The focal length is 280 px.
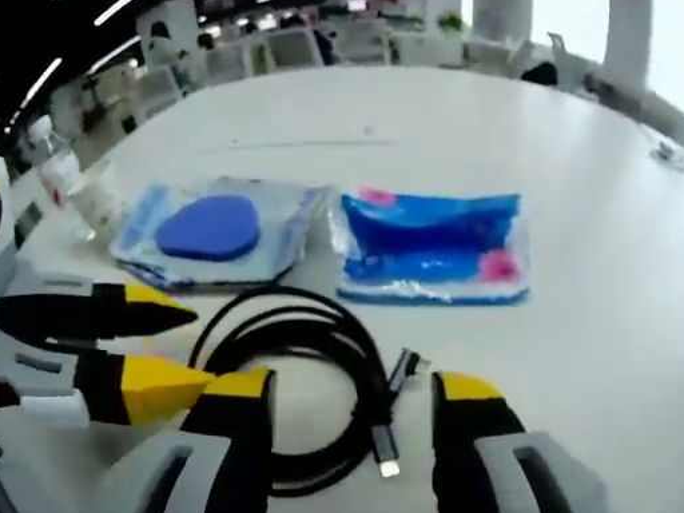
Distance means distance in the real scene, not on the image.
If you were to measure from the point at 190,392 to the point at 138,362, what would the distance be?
2.6 cm

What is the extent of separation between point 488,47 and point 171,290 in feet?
10.88

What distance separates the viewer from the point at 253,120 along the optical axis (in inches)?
17.36

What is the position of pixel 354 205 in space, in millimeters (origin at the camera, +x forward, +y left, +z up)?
(185, -8, 34)

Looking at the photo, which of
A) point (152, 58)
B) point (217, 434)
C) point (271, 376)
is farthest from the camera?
point (152, 58)

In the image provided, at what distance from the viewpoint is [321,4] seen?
2.22m

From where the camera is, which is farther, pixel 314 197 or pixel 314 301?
pixel 314 197

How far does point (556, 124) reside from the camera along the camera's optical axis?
379mm

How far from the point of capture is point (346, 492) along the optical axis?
101 millimetres

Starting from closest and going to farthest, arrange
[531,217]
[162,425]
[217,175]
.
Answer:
[162,425]
[531,217]
[217,175]

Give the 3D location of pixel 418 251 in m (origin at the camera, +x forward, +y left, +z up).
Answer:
(0.192, -0.053, 0.003)

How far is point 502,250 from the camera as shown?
0.599 feet

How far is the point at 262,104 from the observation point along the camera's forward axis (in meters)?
0.51

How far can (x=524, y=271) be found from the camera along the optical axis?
0.566ft

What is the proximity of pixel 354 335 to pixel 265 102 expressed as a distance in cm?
55.6

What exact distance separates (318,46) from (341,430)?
2.07 meters

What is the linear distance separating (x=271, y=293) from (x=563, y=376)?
192 mm

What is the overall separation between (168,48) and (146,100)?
0.60 meters

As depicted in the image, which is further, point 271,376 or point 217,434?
point 271,376

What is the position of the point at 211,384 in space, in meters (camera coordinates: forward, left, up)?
(0.089, 0.048, -0.047)

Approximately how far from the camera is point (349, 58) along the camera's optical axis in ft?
7.69

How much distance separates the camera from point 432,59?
2.27 m

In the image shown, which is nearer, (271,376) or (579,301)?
(271,376)
